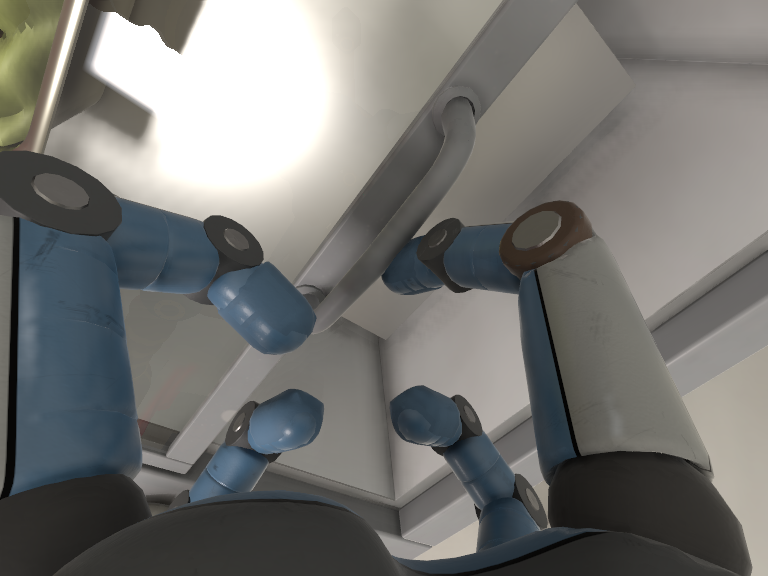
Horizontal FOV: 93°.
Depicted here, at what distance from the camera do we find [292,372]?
0.424m

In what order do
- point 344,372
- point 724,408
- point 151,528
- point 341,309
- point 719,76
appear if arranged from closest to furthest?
point 151,528 < point 341,309 < point 719,76 < point 344,372 < point 724,408

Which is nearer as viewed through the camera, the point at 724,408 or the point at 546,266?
the point at 546,266

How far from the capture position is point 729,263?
247 millimetres

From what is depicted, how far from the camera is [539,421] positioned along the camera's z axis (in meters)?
0.063

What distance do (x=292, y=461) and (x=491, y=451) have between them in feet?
0.820

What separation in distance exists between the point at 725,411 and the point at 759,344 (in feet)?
2.088

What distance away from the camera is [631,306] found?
69 millimetres

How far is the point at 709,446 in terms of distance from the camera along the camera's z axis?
27.39 inches

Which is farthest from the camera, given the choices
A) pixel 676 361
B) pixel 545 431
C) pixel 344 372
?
pixel 344 372

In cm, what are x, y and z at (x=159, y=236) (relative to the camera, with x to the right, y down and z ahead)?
(-5.2, -1.2, 8.5)

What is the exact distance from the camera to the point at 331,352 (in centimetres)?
49.7

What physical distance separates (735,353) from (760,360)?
65.9cm

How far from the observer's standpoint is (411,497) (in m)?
0.386

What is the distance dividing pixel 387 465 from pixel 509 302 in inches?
9.09

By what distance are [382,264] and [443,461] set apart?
0.291 meters

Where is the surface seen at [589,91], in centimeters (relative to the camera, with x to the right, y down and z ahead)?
(20.2, -19.3, 35.6)

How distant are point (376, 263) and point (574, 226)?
0.074 m

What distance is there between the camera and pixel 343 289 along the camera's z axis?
15.0cm

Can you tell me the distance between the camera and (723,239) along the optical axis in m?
0.254

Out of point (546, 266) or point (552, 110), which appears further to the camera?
point (552, 110)

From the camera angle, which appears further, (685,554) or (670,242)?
(670,242)

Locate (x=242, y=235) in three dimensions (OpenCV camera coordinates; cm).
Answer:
(-4.3, -1.6, 11.0)
